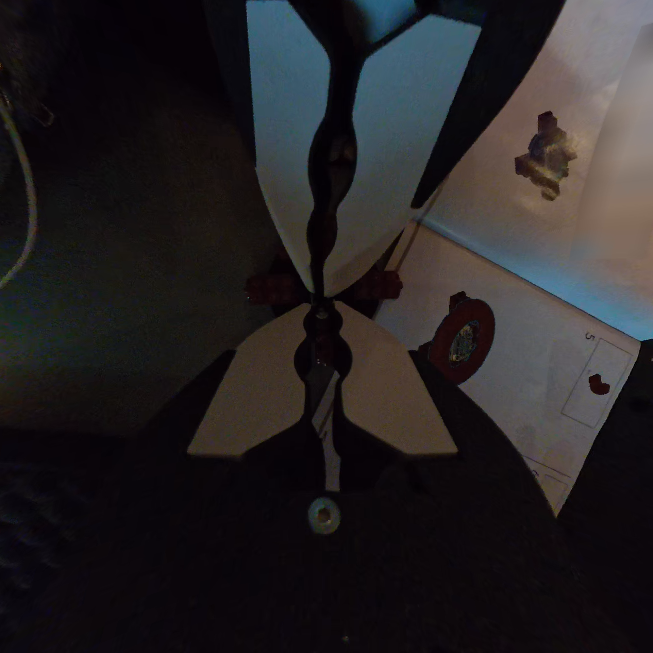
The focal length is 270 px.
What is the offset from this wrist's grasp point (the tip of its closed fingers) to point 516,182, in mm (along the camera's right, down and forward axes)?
(116, -77, 22)

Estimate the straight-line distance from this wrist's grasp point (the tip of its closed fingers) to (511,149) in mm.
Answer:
151

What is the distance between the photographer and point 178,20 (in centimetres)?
14.3

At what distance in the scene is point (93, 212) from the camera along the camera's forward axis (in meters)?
0.149

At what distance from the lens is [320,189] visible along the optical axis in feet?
0.330

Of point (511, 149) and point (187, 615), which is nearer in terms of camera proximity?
point (187, 615)

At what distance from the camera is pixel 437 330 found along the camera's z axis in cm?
16.9

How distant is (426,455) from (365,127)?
0.090m

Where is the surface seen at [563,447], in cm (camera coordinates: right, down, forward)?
(15.5, 7.9, 17.9)

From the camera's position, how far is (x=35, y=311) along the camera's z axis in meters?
0.148

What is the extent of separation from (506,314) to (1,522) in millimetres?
292

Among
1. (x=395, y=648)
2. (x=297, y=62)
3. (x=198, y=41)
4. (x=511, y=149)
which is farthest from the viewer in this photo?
(x=511, y=149)

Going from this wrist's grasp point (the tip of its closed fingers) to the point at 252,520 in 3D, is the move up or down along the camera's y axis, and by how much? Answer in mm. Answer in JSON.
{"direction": "down", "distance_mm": 45}

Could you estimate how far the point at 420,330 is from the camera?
0.552 feet

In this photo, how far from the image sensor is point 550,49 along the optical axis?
16.7cm

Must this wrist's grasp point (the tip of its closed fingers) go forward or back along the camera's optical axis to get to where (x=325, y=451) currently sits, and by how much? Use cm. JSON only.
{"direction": "forward", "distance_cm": 2.3}

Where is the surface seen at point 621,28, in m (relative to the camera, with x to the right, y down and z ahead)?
(0.183, -0.185, 0.170)

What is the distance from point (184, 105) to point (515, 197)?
0.197 meters

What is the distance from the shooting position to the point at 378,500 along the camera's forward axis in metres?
0.051

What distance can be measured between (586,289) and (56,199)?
310 millimetres

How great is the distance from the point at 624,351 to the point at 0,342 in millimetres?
371

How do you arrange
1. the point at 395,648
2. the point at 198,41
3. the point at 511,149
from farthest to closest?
the point at 511,149 → the point at 198,41 → the point at 395,648

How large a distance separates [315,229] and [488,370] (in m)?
0.141

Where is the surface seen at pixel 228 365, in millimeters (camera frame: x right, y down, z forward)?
(-32, 13, 88)

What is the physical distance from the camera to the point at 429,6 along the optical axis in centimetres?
6.6

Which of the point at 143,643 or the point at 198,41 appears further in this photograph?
the point at 198,41

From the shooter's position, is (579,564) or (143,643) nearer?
(143,643)
